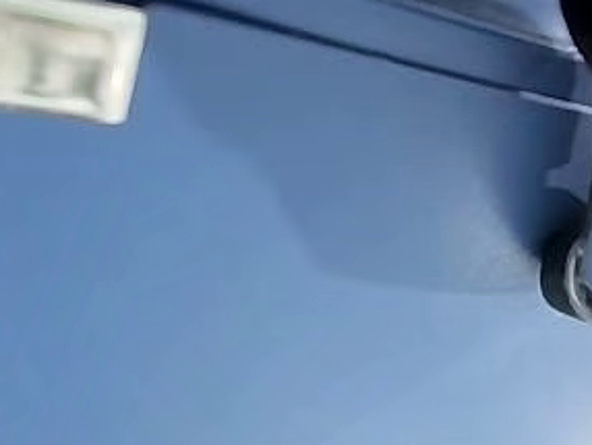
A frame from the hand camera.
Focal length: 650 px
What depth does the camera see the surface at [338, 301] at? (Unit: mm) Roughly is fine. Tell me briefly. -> Close to 105 millimeters.
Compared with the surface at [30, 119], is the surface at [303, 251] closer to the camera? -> No
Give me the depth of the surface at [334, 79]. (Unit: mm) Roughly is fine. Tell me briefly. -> Roughly 79 millimeters from the viewpoint.
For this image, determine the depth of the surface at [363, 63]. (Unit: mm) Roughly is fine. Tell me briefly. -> Estimated at 78 millimeters.
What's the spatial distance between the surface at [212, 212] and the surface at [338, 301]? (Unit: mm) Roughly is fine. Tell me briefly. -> About 28 millimeters.
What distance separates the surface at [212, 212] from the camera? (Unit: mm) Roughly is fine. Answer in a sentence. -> The depth is 88 millimeters.
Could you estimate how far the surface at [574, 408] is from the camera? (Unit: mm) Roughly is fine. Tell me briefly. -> Close to 143 millimeters.
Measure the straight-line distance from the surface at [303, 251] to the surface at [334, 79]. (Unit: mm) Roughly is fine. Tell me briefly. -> ~28 millimeters
